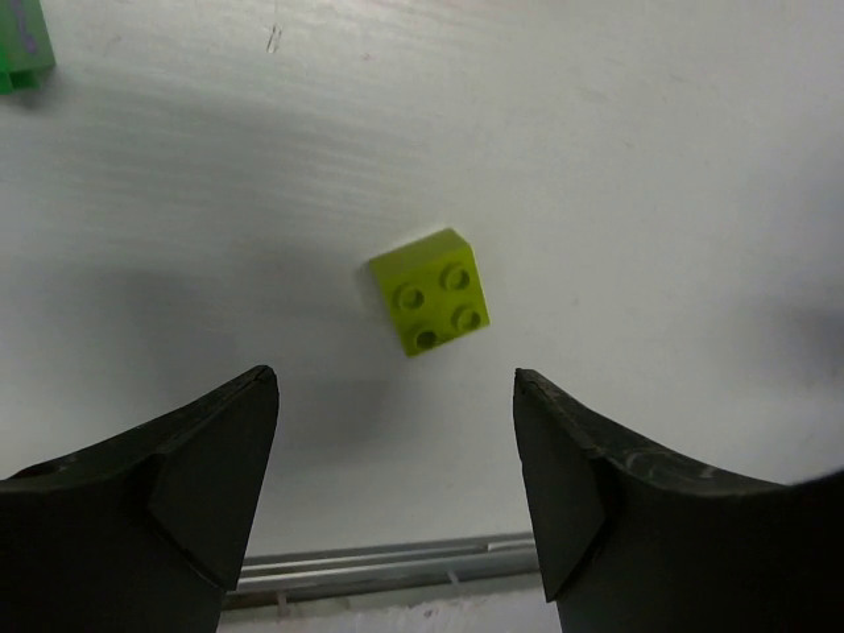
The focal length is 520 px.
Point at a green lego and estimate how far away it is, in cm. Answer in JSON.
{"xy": [429, 282], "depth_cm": 16.7}
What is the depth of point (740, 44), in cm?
18.0
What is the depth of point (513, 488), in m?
0.26
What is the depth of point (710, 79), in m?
0.18
